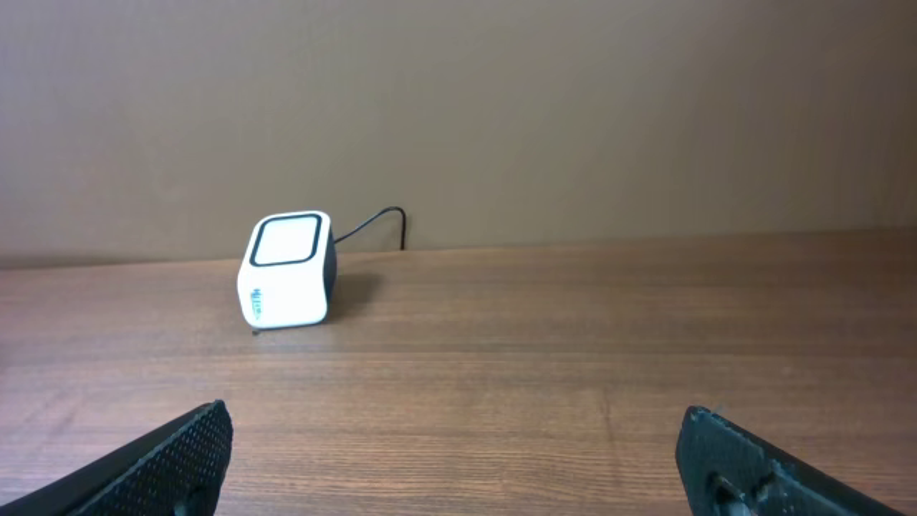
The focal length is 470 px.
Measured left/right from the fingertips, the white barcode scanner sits 17.1 centimeters to the left.
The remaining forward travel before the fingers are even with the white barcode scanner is 34.9 centimeters.
